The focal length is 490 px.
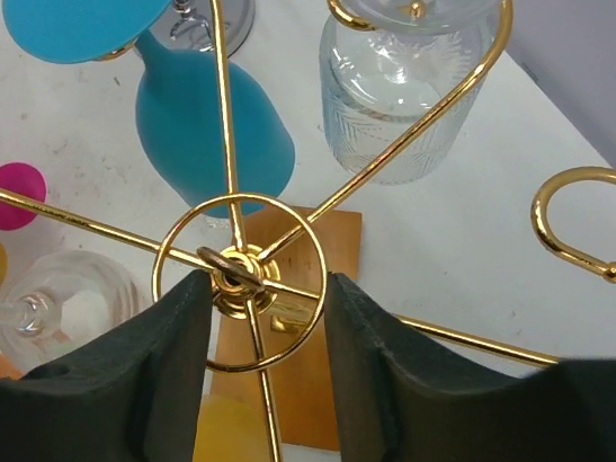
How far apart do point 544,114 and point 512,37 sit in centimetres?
8.7

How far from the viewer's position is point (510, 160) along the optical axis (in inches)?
19.50

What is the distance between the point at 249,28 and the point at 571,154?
13.96 inches

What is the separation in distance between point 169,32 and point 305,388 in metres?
0.394

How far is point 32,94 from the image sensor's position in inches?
20.49

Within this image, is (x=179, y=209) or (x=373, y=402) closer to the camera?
(x=373, y=402)

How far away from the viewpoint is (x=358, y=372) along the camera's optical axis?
9.0 centimetres

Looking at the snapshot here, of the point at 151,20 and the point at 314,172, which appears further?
the point at 314,172

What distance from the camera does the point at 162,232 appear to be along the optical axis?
1.592ft

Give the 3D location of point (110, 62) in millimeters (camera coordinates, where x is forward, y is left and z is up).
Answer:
(526, 219, 187)

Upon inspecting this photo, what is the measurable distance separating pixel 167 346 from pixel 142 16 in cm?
12.2

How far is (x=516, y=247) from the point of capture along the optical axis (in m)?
0.477

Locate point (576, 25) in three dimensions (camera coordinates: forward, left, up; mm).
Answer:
(441, -236, 182)

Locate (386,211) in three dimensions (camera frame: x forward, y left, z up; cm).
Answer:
(48.6, -7.6, 1.9)

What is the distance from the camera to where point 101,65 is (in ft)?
1.724

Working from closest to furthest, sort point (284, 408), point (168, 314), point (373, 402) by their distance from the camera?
point (373, 402), point (168, 314), point (284, 408)

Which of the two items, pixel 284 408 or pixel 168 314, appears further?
pixel 284 408

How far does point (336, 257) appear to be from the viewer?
465 mm

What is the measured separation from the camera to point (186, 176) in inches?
10.30

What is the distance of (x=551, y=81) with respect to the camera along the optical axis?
506 millimetres

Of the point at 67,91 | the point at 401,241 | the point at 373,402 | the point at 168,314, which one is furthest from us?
the point at 67,91

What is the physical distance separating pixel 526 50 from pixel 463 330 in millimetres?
292

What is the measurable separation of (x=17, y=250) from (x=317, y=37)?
1.272 ft
